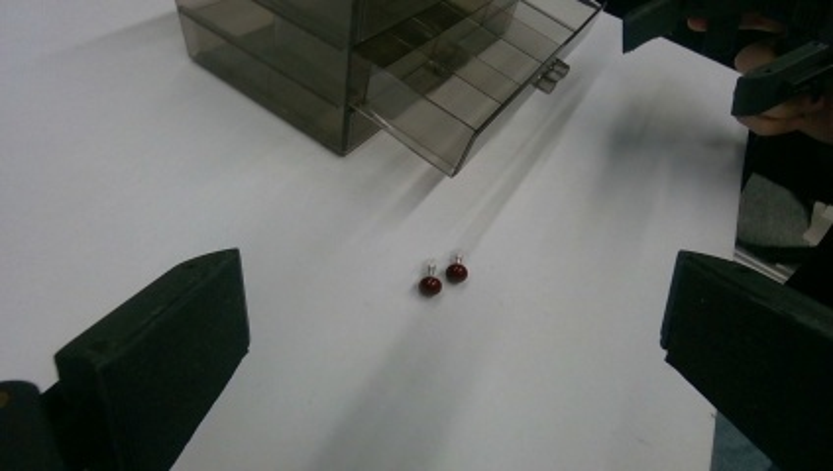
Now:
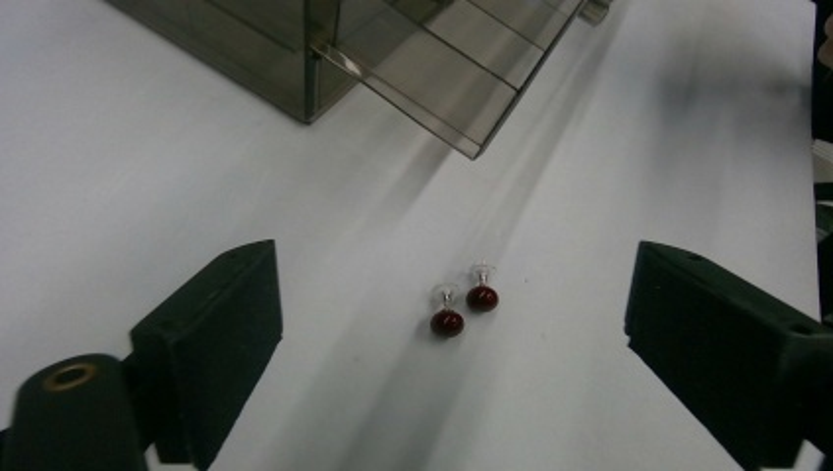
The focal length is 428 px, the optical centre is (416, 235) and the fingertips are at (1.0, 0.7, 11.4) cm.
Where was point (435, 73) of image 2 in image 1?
[434, 127]
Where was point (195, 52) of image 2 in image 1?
[268, 107]
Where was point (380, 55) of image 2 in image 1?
[395, 112]
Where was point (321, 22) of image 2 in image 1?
[356, 89]
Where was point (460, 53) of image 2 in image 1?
[452, 116]
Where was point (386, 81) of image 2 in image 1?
[400, 129]
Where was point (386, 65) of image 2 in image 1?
[400, 119]
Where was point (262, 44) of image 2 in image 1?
[316, 101]
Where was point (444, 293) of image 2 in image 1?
[429, 266]
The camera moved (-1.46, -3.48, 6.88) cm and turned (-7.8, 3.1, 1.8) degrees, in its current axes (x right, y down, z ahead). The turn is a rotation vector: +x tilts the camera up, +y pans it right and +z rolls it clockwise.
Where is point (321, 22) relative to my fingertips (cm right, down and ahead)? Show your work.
Same point in image 1: (356, 89)
Lens distortion: small
With the camera's turn undone = (356, 89) rotated by (7.8, -3.1, -1.8) degrees = (322, 21)
Shift in x = 322 - 321 = 1 px, too small to triangulate
Estimated depth ≈ 14.1 cm
Right of the camera = (x - centre x) × depth / focal length = (321 - 416) × 14.1 / 428 = -3.1 cm
Down from the camera = (y - centre y) × depth / focal length = (22 - 235) × 14.1 / 428 = -7.0 cm
From the fingertips = (right, down, depth) - fingertips = (-3.1, -7.0, 14.1) - (1.0, 0.7, 11.4) = (-4.1, -7.7, 2.7) cm
If I closed now, would that point be between the fingertips? no
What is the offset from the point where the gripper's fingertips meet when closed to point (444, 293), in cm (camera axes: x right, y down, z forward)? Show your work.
Same point in image 1: (429, 266)
Lens distortion: small
With the camera's turn undone = (429, 266) rotated by (7.8, -3.1, -1.8) degrees = (406, 208)
Shift in y = 208 - 293 = -85 px
Pixels from centre = 208 - 235 = -27 px
Depth = (focal length × move down - pixels from centre × move ahead) / shift = (428 × (-3.48) - (-27) × 6.88) / (-85) = (-1489.44 - (-185.76)) / (-85) = -1303.68 / (-85) = 15.3 cm
Right of the camera = (x - centre x) × depth / focal length = (444 - 416) × 15.3 / 428 = 1.0 cm
Down from the camera = (y - centre y) × depth / focal length = (293 - 235) × 15.3 / 428 = 2.1 cm
From the fingertips = (right, down, depth) - fingertips = (1.0, 2.1, 15.3) - (1.0, 0.7, 11.4) = (0.0, 1.4, 3.9) cm
If I closed now, would that point be between the fingertips? no
